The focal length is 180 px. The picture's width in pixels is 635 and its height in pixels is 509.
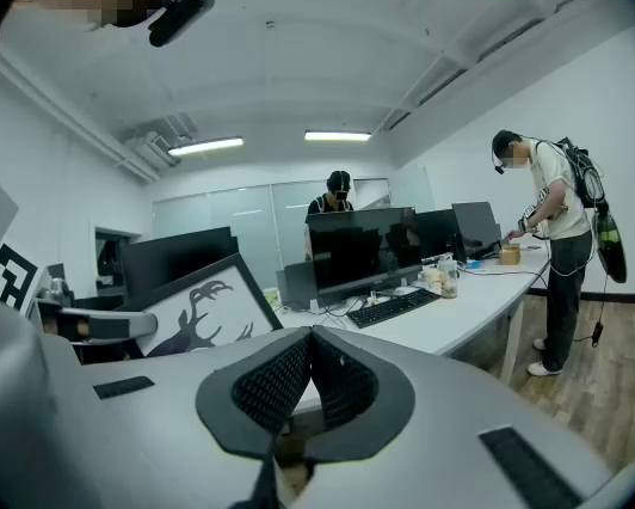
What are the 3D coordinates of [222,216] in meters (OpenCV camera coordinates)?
(-1.815, -0.703, 3.143)

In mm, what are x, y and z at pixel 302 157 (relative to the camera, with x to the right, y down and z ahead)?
(-302, -2034, 3453)

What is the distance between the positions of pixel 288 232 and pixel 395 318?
2.970 meters

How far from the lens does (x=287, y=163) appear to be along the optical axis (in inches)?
133.48

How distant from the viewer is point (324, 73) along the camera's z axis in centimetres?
201.1

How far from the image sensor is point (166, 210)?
2878 mm

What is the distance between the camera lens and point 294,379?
0.286 ft

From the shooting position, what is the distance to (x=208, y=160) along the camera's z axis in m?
3.042

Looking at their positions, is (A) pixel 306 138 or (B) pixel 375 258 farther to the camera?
(A) pixel 306 138

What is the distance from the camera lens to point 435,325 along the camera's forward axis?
532 mm

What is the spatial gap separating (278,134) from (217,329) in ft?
13.505

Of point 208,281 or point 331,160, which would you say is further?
point 331,160

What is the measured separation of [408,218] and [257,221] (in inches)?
115.43

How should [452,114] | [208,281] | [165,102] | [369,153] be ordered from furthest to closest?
[369,153]
[452,114]
[165,102]
[208,281]

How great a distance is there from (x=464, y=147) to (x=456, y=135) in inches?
10.96

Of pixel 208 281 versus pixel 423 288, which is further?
pixel 423 288

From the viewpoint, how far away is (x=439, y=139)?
2569 millimetres

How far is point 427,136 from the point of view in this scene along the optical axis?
2.802 m

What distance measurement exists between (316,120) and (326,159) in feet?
2.866

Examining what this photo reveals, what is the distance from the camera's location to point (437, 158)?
273.0 centimetres

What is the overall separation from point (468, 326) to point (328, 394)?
61.8 cm

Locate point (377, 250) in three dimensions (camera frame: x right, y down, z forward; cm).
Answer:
(28.9, -1.8, 84.7)

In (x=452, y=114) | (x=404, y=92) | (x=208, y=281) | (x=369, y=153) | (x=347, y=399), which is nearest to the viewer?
(x=347, y=399)
